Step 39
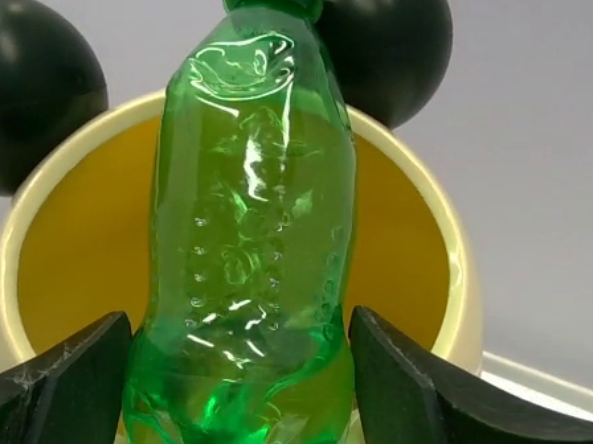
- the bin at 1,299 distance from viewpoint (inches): 5.7
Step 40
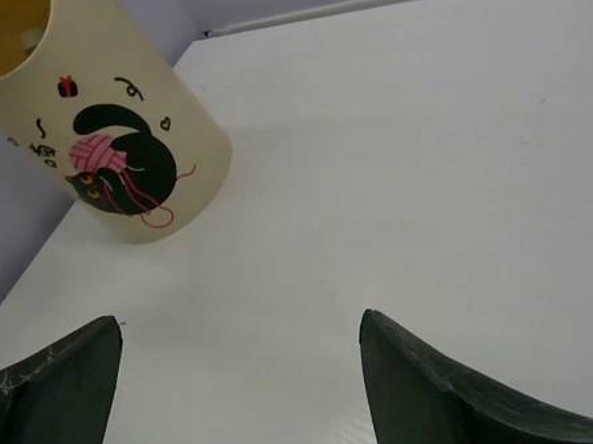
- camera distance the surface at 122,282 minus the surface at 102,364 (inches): 18.6
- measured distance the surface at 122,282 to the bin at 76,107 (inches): 8.3
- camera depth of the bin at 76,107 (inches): 19.1
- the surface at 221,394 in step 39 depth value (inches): 4.5
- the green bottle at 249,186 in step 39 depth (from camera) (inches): 5.0
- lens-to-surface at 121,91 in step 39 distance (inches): 17.3
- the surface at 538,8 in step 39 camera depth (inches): 17.8
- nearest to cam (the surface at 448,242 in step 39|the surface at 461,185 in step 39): surface at 448,242 in step 39
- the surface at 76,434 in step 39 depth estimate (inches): 3.9
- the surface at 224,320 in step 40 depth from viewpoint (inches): 19.3
